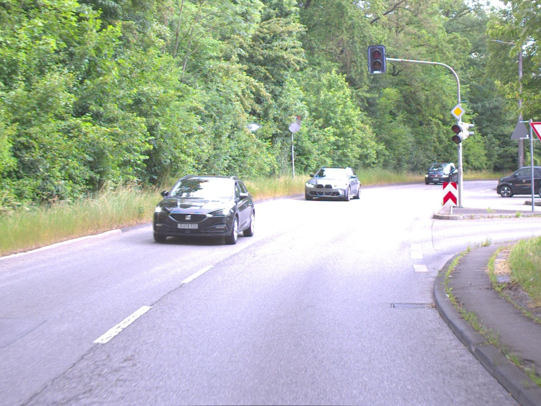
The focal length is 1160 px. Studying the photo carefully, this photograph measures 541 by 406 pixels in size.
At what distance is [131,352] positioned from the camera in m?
10.2

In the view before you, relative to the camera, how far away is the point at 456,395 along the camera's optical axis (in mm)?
8461

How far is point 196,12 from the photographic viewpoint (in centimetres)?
4635

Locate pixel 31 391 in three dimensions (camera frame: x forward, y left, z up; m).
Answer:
(8.23, 1.70, -1.33)

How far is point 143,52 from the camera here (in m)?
31.2

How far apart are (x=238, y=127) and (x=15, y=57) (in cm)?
1911

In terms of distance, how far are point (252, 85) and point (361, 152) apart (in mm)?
20042

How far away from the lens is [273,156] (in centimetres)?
4930

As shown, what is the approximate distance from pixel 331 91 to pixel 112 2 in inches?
1431

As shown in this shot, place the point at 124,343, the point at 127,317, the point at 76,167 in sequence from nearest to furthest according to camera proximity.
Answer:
the point at 124,343 < the point at 127,317 < the point at 76,167

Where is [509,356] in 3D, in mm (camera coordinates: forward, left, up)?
(9487, -1955, -1243)

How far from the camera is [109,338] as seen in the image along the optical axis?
10948mm

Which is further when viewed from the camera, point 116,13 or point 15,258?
point 116,13

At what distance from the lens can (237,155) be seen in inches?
1678

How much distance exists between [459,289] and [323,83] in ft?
168

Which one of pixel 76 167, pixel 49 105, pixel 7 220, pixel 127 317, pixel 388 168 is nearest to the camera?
pixel 127 317

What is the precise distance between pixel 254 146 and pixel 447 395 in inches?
1479

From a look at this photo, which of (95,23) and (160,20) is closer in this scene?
(95,23)

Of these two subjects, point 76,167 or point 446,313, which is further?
point 76,167

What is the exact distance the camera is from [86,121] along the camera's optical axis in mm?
27531

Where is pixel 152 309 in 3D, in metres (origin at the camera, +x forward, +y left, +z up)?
(13.44, 1.37, -1.22)

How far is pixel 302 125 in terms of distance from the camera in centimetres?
5489

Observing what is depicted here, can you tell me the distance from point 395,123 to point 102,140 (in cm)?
5342
